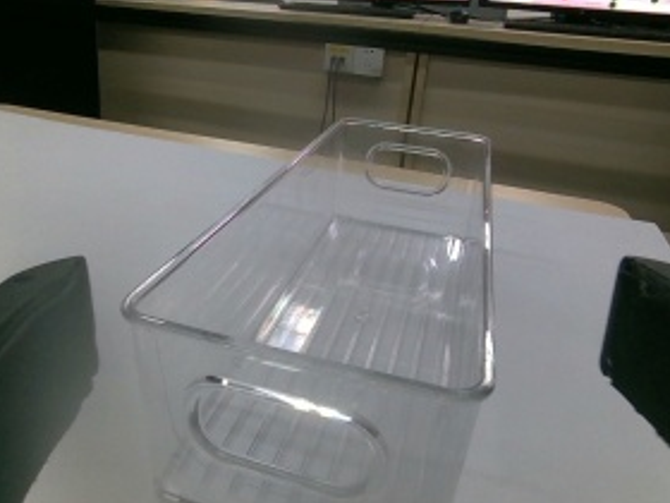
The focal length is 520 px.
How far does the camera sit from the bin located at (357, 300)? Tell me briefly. Approximately 0.29 m.
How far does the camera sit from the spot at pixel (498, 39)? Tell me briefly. Approximately 1.25 m.
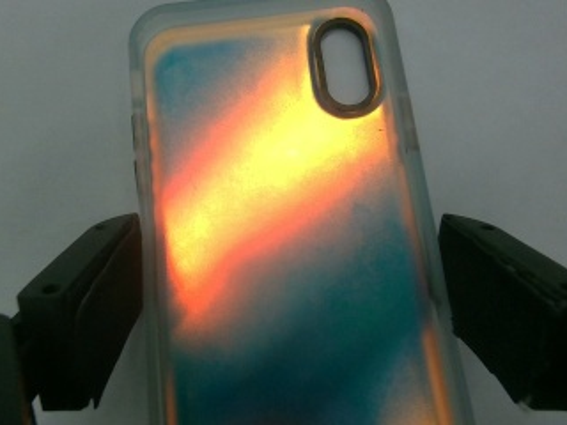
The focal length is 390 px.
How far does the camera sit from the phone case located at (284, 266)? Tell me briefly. Approximately 0.09 m.
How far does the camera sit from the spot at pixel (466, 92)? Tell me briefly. Approximately 0.12 m.
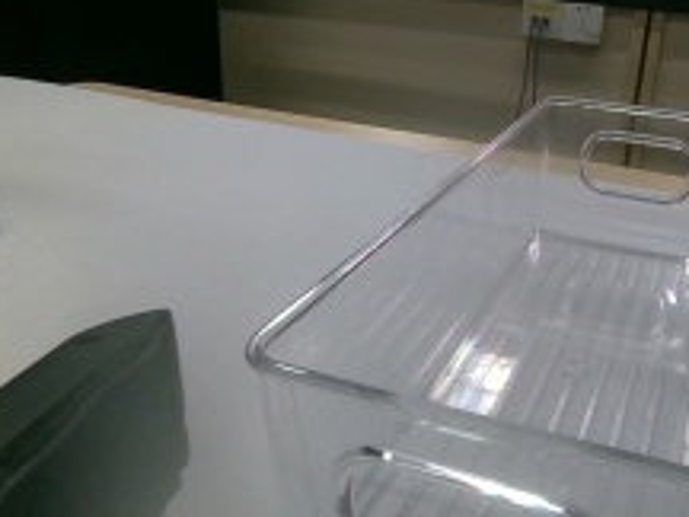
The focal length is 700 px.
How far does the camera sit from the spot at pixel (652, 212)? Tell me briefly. Approximately 0.33 m.
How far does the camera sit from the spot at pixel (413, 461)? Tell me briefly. Approximately 0.13 m.
